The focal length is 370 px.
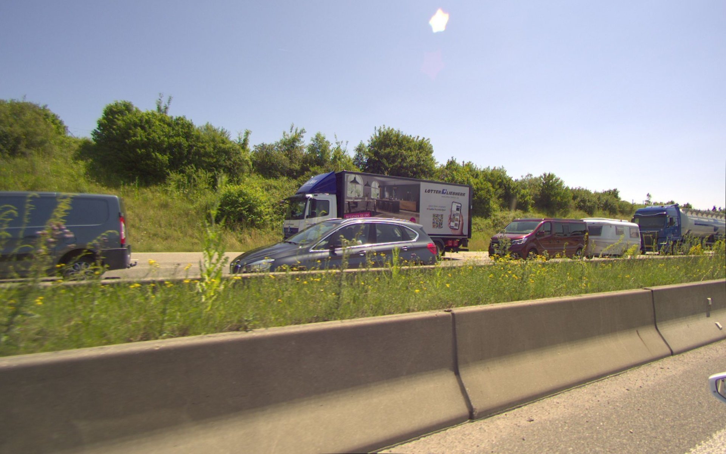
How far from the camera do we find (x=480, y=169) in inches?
1830

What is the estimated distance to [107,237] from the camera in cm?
801

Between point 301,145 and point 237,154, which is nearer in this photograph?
point 237,154

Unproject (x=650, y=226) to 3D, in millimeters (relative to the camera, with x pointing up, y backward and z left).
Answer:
(287, -30194, -23084)

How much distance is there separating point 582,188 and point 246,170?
49.7m

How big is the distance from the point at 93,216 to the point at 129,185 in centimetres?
1991

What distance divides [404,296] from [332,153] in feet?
101

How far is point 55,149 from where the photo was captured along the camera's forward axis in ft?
84.6

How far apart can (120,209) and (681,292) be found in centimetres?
1048

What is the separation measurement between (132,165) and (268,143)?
1103 cm

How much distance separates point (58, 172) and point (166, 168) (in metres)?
6.07

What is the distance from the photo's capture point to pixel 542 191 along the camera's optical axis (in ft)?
162

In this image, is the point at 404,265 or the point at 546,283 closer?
the point at 546,283

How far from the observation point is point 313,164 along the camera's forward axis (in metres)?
30.9

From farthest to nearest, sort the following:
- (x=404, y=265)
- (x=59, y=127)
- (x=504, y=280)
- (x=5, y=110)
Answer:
(x=59, y=127), (x=5, y=110), (x=404, y=265), (x=504, y=280)

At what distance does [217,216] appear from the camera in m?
24.6

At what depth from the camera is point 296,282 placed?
11.8 feet

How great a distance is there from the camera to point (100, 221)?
7986 mm

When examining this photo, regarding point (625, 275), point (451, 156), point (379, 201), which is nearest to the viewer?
point (625, 275)

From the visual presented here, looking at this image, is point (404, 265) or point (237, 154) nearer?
point (404, 265)

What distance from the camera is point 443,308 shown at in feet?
10.6

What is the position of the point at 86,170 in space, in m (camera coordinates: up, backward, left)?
(3.78, -24.65, 18.53)

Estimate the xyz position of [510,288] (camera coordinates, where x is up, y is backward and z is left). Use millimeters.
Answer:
(-592, -3928, -1525)
